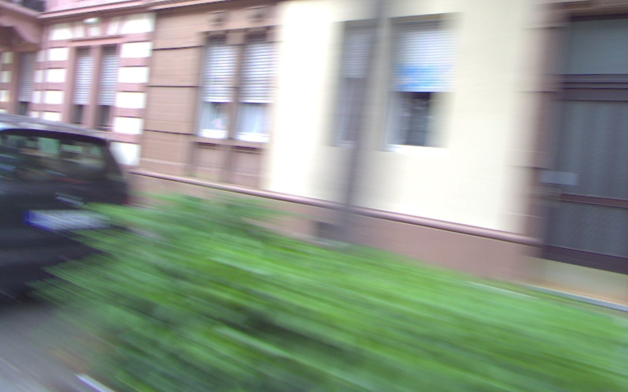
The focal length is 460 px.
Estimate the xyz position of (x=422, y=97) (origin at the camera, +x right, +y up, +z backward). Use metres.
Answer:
(1.64, 1.43, -6.82)

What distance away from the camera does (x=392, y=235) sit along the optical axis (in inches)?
254

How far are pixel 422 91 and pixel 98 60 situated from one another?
818 centimetres

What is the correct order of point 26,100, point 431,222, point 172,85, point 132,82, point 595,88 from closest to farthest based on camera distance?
1. point 595,88
2. point 431,222
3. point 172,85
4. point 132,82
5. point 26,100

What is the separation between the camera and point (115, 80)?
429 inches

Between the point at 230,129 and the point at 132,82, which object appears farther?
the point at 132,82

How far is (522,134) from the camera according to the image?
18.2 ft

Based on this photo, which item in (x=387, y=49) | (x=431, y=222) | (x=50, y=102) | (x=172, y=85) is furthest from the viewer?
(x=50, y=102)

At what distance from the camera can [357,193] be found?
2699 mm

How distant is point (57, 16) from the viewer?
11598mm

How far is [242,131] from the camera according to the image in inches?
343

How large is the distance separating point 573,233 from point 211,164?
250 inches

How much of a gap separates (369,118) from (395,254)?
405 cm

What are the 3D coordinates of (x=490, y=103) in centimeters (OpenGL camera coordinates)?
(230, 116, -577)

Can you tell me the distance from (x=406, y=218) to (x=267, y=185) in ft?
8.75

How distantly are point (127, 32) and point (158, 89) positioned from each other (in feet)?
5.39

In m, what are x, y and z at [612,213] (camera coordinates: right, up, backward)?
(3.55, -0.21, -5.19)

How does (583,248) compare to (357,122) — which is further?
(583,248)

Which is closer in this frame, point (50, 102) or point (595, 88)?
point (595, 88)

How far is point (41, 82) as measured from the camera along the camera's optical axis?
12.3 m

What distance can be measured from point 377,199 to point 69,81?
11305mm

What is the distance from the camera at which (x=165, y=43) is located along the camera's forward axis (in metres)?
9.67

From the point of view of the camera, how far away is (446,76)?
6.13 meters
